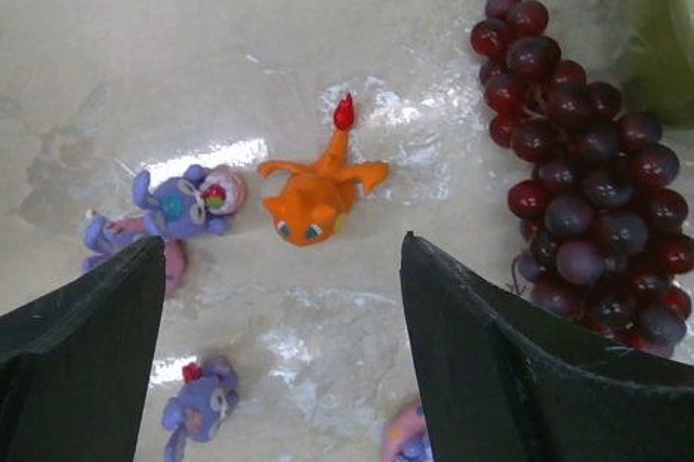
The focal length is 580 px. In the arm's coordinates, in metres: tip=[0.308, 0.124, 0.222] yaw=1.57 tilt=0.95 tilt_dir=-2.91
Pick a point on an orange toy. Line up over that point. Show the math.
Orange toy: at (314, 197)
Where the gripper would land: (390, 221)
Offset right in the image ≈ -0.030 m
Offset up in the image ≈ 0.014 m
Image right, in the arm's axes = (cos(yaw), sin(yaw)) = (cos(1.57), sin(1.57)) = (0.001, 1.000)
Image up, in the arm's axes = (-sin(yaw), cos(yaw)) = (-1.000, 0.001)
Move = offset right × image right + offset up × image up = -0.030 × (0.001, 1.000) + 0.014 × (-1.000, 0.001) = (-0.014, -0.030) m
Target = tip + move = (0.308, 0.124) + (-0.014, -0.030) = (0.294, 0.094) m
Distance to move = √((-0.014)² + (-0.030)²) = 0.033 m
Lined up before the move (within 0.02 m)? 0.033 ≥ 0.02, so no
